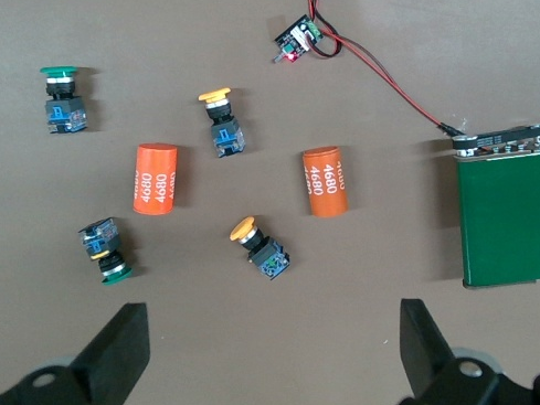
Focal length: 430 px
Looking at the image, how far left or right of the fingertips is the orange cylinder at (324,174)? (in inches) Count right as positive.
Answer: +1.3
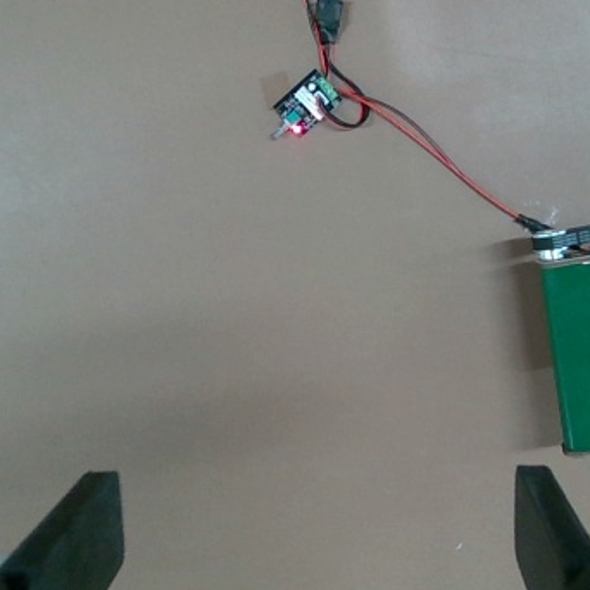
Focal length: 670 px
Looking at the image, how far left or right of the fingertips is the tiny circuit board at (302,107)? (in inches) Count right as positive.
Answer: -1.7
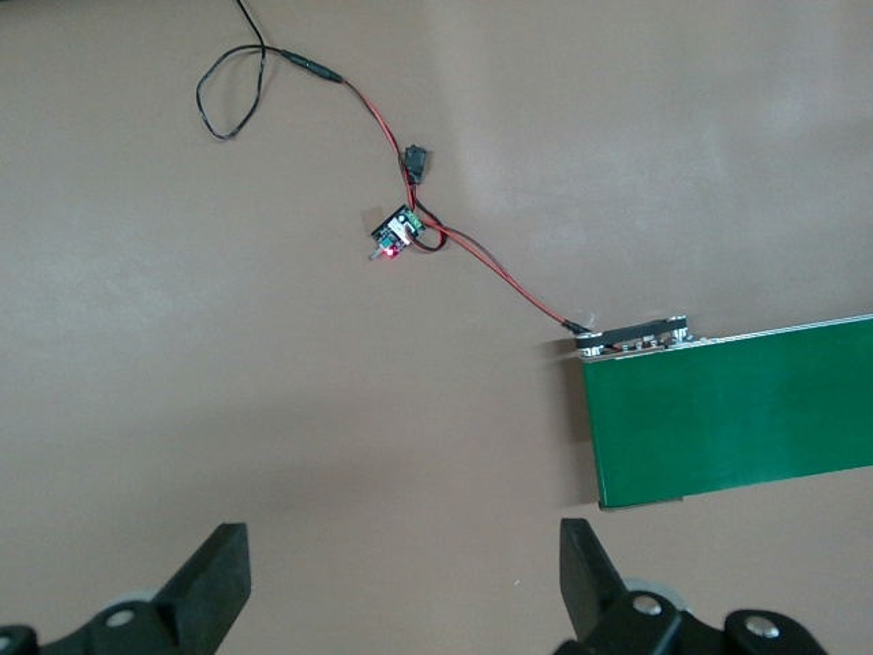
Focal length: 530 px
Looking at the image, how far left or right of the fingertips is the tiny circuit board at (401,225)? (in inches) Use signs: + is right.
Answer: -1.2
